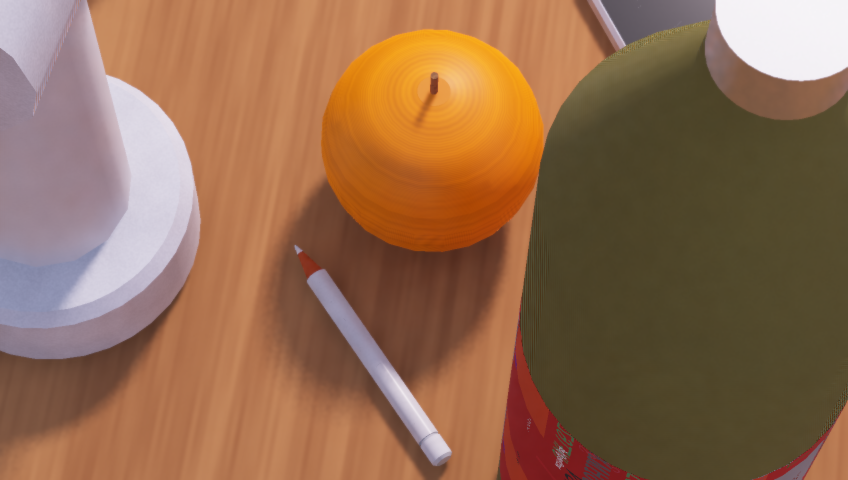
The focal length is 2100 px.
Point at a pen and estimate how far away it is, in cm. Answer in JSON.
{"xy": [375, 361], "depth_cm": 69.4}
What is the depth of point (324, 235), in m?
0.722
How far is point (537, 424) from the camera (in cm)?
55.0
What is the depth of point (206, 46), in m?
0.752
